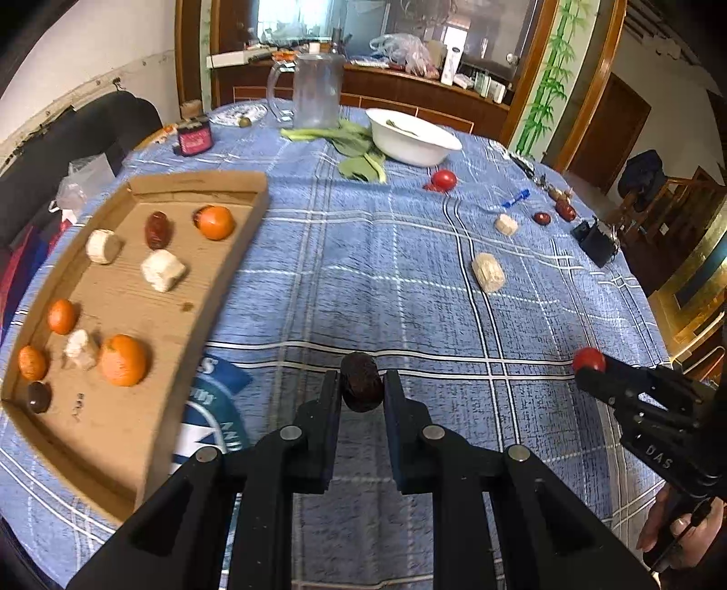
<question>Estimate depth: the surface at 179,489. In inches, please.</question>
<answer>Approx. 1.9 inches</answer>
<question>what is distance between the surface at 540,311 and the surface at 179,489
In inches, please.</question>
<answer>Approx. 11.9 inches</answer>
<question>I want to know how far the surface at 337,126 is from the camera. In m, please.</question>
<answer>Approx. 0.405 meters</answer>
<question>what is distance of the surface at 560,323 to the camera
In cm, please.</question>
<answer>Approx. 23.5 centimeters</answer>
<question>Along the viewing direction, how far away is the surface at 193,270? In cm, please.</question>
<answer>Approx. 20.6 centimeters</answer>
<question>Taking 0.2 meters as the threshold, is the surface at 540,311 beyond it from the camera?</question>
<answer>Yes</answer>
